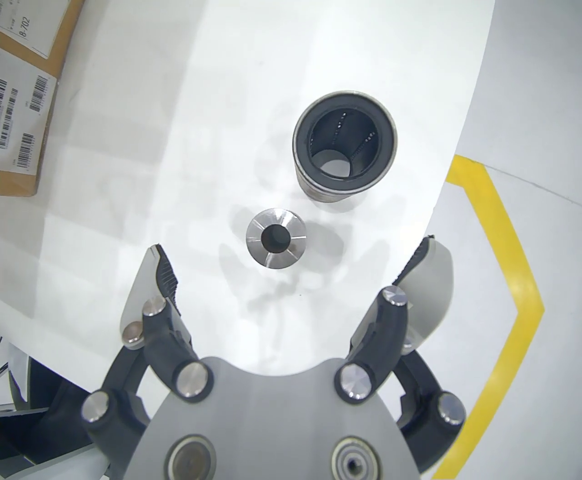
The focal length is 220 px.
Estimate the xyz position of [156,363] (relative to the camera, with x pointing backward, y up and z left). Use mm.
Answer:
(-68, -43, 40)

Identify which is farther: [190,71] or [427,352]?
[427,352]

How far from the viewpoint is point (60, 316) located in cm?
21.8

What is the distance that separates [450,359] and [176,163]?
1062 millimetres

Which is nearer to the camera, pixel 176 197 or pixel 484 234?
pixel 176 197

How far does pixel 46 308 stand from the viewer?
220 millimetres

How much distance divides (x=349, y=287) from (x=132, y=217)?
205 millimetres

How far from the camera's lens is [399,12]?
0.522ft

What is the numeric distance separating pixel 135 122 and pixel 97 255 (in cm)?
13.2

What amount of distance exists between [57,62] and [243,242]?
255mm

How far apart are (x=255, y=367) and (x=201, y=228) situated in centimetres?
13.6

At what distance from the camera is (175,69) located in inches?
7.26

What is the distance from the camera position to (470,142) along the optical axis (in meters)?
0.714

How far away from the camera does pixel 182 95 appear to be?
0.185 metres

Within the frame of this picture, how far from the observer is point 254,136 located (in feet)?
0.593

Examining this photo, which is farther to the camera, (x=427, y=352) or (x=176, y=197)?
(x=427, y=352)

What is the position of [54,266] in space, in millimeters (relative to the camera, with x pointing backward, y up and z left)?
(-214, -39, 237)

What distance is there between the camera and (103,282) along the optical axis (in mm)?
208

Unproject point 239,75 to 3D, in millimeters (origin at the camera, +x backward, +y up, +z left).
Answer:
(-179, 129, 36)

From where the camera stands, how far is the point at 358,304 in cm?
18.0

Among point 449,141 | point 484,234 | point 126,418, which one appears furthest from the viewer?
point 484,234

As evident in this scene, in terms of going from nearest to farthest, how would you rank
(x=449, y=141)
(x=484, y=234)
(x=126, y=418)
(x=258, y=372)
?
(x=126, y=418) → (x=449, y=141) → (x=258, y=372) → (x=484, y=234)

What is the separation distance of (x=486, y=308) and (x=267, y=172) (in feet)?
3.260
